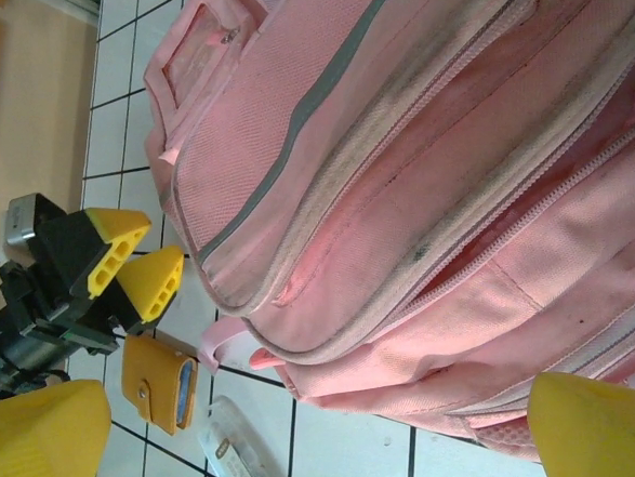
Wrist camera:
Relative to the camera, the point at x=131, y=455 sits at a depth of 46.2cm.
Of the point at x=558, y=326 and the point at x=3, y=473, the shallower in depth is the point at x=3, y=473.
Measured in 3D, the distance from the point at x=131, y=455 to the point at x=558, y=326 is 46.8cm.
From the lens, the point at x=143, y=123 is about 50.9cm away.
When the point at x=179, y=75 and the point at x=409, y=169 are compared by camera distance, the farther is the point at x=179, y=75.
